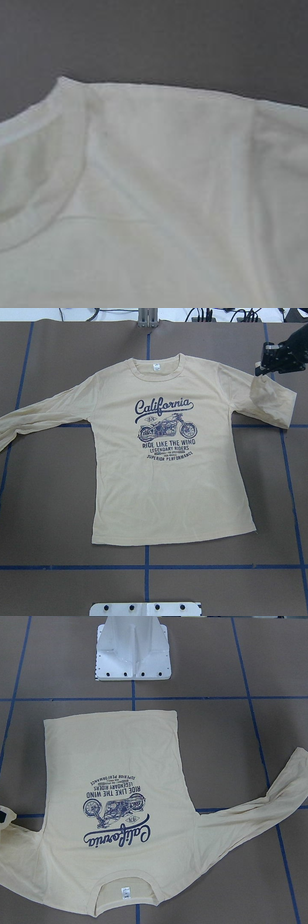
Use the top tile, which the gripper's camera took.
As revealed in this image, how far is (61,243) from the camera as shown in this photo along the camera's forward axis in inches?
15.59

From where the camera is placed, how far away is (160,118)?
0.378 meters

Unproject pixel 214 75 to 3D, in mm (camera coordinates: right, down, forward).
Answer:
(34, -44, 369)

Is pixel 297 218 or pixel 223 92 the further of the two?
pixel 223 92

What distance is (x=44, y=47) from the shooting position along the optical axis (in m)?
0.433

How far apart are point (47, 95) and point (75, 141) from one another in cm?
4.0

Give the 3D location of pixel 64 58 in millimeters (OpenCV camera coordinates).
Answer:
(-56, -60, 423)

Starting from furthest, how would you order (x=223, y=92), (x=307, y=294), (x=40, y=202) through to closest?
(x=40, y=202), (x=223, y=92), (x=307, y=294)

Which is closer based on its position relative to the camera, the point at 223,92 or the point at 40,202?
the point at 223,92

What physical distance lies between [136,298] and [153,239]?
0.034 m

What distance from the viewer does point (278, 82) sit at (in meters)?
0.349

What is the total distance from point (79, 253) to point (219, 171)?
0.334 feet

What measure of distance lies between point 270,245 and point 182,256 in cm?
5.2

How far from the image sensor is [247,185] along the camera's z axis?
33.6 cm

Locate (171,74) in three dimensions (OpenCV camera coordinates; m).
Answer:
(0.010, -0.046, 0.382)

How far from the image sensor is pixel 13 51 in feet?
1.460

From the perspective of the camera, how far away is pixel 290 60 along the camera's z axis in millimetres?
348

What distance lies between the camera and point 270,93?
1.147 ft

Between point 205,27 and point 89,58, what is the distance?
7.9cm

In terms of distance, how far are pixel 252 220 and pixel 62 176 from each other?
0.432 feet

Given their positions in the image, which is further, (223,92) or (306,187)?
(223,92)

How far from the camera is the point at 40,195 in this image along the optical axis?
411 mm

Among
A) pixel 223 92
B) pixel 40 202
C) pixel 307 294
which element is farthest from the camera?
pixel 40 202
